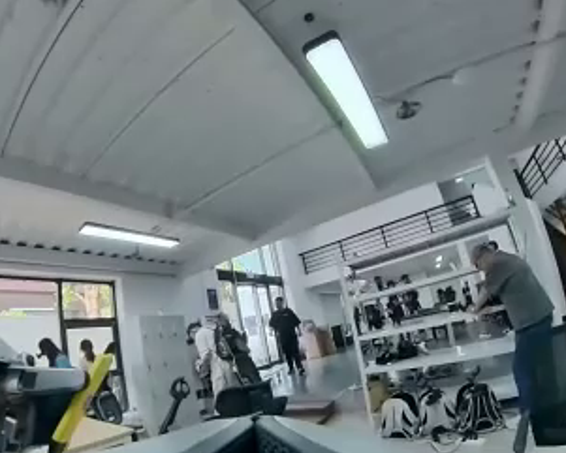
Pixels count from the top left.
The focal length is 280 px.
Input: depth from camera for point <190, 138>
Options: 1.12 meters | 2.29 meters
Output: 2.29 meters
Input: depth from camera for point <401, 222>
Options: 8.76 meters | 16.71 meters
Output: 8.76 meters
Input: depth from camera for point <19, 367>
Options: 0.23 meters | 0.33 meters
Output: 0.23 meters
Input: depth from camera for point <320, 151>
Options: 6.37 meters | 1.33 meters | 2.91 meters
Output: 2.91 meters
